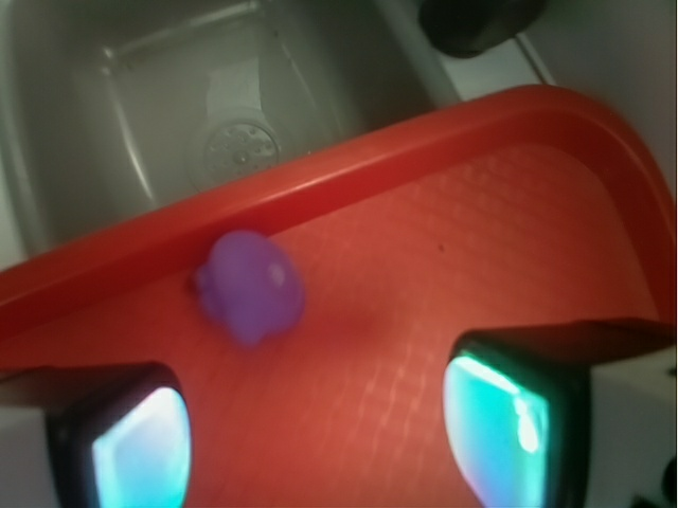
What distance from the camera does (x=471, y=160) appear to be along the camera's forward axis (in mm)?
135

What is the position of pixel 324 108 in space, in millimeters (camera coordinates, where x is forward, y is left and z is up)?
(189, -1, 82)

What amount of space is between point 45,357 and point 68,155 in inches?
3.48

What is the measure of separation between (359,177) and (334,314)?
47 mm

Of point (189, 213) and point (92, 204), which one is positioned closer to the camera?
point (189, 213)

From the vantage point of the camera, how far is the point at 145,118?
7.11 inches

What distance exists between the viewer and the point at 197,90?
0.19 metres

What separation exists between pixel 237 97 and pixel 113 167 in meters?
0.07

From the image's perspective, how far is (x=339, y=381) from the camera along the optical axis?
11.7 centimetres

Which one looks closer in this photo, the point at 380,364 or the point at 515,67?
the point at 380,364

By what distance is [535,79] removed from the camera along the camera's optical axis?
0.514ft

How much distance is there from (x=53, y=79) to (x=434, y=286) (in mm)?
195

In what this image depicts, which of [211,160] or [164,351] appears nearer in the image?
[164,351]

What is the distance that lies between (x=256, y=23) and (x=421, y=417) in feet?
0.71

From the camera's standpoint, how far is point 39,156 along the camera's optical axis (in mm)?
127

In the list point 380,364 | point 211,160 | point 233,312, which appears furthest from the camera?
point 211,160

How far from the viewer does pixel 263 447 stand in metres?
0.11

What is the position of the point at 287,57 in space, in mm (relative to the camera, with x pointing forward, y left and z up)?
(193, 19, 114)

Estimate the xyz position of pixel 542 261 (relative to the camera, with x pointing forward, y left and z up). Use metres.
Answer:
(0.133, -0.086, -0.001)

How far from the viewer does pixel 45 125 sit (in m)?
0.14

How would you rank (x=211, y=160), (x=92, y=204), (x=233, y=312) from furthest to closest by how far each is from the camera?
(x=211, y=160)
(x=92, y=204)
(x=233, y=312)

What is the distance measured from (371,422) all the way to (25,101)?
18.2 centimetres

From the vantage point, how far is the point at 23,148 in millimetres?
122
